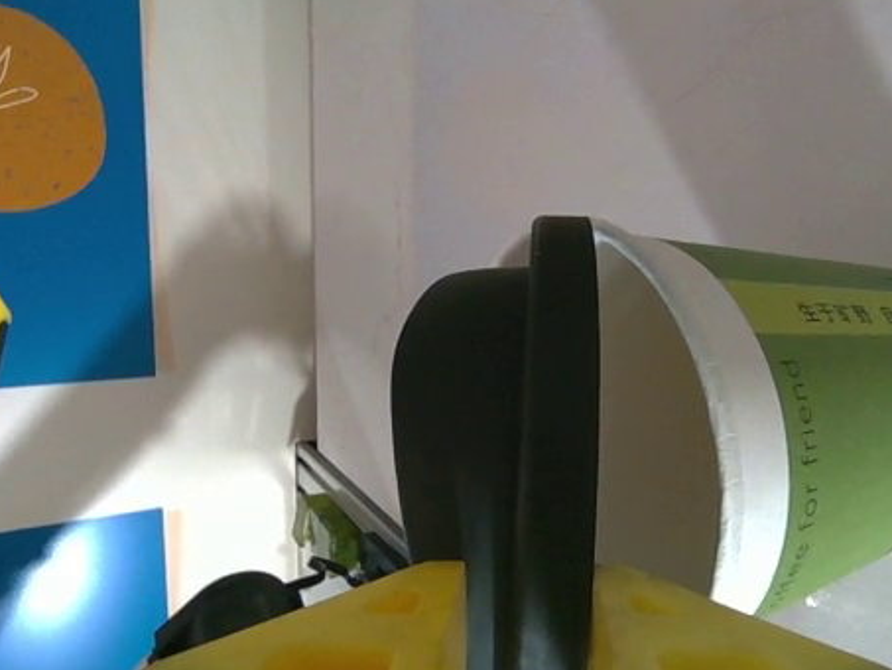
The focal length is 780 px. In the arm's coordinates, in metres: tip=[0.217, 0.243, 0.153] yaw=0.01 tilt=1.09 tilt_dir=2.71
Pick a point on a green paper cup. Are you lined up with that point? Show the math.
Green paper cup: at (865, 422)
Spot straight below the gripper: (737, 548)
Gap right in the picture ≈ -0.004 m
Gap up in the picture ≈ 0.015 m
Picture right, in the arm's axes = (cos(yaw), sin(yaw)) = (cos(0.01), sin(0.01)) = (1.000, 0.010)
Picture up, in the arm's axes = (-sin(yaw), cos(yaw)) = (-0.010, 1.000)
Move = gap right * picture right + gap up * picture up = -0.004 * (1.000, 0.010) + 0.015 * (-0.010, 1.000) = (-0.004, 0.015) m
Goal = tip + move = (0.217, 0.243) + (-0.004, 0.015) = (0.213, 0.258) m
Distance to move = sqrt((-0.004)^2 + 0.015^2) = 0.016 m
Lined up (within 0.02 m)? 0.016 < 0.02, so yes
